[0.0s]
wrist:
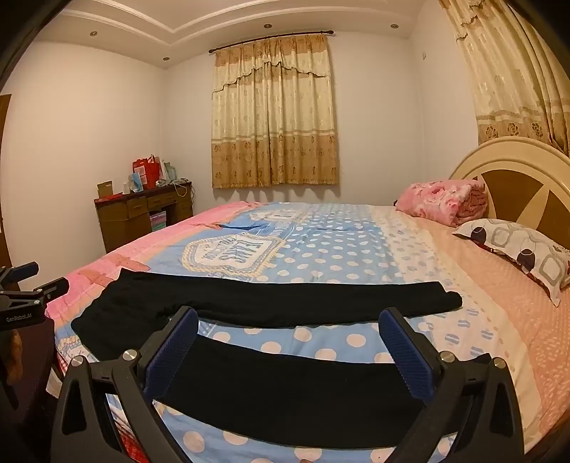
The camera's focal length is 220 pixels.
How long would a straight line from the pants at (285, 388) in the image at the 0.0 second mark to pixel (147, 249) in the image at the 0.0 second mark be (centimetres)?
69.1

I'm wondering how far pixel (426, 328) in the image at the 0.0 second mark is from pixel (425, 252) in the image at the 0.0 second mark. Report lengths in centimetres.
40.9

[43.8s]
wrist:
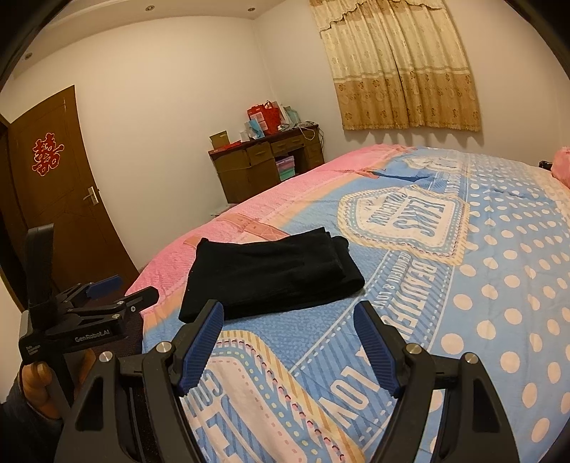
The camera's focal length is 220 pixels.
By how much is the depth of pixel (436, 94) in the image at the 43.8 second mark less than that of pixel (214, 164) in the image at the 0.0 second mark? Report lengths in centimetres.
118.9

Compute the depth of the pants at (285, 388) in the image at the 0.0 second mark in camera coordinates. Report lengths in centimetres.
24.4

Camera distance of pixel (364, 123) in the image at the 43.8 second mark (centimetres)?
193.1

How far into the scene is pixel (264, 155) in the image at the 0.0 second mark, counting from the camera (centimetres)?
230.7

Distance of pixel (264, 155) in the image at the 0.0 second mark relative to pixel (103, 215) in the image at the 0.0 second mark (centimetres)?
192.3

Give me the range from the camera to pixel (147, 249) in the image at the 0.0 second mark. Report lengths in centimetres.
68.1

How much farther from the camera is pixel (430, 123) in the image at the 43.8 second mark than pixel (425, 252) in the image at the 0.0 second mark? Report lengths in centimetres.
84.3

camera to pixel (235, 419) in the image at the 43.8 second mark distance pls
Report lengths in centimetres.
18.7

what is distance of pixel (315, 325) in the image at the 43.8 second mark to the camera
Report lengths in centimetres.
27.7

